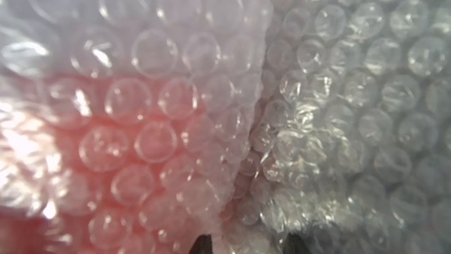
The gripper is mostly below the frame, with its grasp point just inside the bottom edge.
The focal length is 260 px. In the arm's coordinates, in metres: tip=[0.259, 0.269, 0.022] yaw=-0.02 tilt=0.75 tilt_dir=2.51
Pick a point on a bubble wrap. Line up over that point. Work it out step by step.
Bubble wrap: at (429, 155)
Going straight down, the gripper lands at: (261, 241)
Error right in the image ≈ 0.052 m
Error up in the image ≈ 0.038 m
Image right, in the arm's axes = (cos(yaw), sin(yaw)) = (cos(-0.02), sin(-0.02)) = (1.000, -0.020)
Image up, in the arm's axes = (-sin(yaw), cos(yaw)) = (0.020, 1.000)
Move = error right × image right + error up × image up = 0.052 × (1.000, -0.020) + 0.038 × (0.020, 1.000) = (0.053, 0.037) m
Goal = tip + move = (0.259, 0.269) + (0.053, 0.037) = (0.312, 0.306) m
Length of the move = √(0.053² + 0.037²) = 0.065 m
Lined up before moving (within 0.02 m)? 0.065 ≥ 0.02, so no
